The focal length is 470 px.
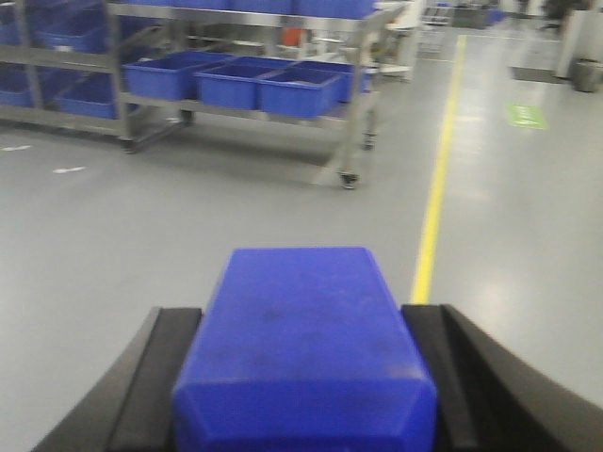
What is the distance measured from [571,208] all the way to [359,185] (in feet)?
3.48

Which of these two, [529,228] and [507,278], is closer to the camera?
[507,278]

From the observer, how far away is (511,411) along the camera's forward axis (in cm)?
7.6

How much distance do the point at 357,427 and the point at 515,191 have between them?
2698 millimetres

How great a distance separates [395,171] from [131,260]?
60.88 inches

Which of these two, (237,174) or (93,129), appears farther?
(93,129)

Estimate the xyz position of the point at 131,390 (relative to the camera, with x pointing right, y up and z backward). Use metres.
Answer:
(-0.030, -0.032, -0.084)

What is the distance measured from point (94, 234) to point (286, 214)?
86.0cm

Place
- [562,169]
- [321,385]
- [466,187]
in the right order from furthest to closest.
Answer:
1. [562,169]
2. [466,187]
3. [321,385]

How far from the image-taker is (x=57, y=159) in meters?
2.81

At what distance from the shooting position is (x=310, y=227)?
83.80 inches

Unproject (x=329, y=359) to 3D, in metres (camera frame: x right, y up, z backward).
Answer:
(0.005, -0.026, -0.082)

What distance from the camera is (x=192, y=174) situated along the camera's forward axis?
2649 mm

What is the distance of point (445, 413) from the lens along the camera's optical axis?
8.4cm

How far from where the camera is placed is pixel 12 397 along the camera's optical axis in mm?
1273

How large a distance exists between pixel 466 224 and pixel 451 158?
33.39 inches

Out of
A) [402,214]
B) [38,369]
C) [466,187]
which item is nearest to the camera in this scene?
[38,369]

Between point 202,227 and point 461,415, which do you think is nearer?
point 461,415

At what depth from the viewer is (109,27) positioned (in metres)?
2.59

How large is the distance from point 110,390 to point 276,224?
2.07 metres

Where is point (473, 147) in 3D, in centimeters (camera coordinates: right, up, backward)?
(114.0, 41.5, -309.0)

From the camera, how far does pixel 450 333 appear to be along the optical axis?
0.10m

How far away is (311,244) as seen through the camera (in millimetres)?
2003
